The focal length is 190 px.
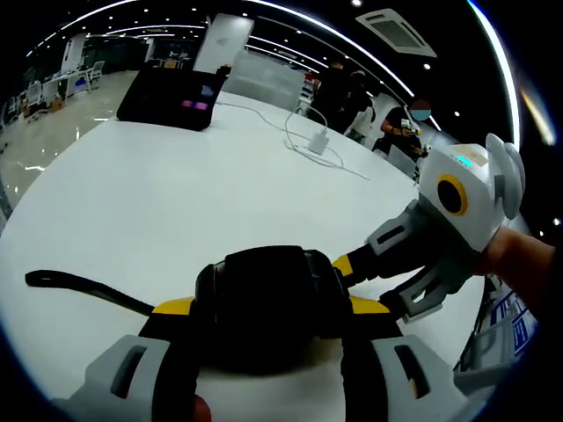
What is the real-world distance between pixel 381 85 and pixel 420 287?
621.4 cm

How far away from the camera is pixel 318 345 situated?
13.1 centimetres

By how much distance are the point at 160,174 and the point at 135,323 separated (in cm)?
18.5

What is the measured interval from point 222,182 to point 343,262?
0.600 feet

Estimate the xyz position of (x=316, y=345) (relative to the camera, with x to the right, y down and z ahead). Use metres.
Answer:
(0.035, 0.114, 0.129)

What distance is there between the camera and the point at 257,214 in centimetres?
22.5

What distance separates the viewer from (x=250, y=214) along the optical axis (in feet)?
0.725

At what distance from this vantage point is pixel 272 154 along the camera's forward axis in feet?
1.227

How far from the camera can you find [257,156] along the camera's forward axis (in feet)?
1.119

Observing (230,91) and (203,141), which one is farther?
(230,91)

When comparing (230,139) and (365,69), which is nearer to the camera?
(230,139)

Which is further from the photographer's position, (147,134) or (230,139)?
(230,139)

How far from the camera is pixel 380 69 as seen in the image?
10.306 feet

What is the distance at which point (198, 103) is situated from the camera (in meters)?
0.320

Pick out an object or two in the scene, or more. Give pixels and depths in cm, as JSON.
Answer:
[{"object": "case", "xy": [274, 295], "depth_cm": 7.0}]

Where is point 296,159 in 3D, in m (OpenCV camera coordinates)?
(0.044, -0.122, 0.402)

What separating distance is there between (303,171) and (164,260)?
0.300 m

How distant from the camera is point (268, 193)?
0.264 meters
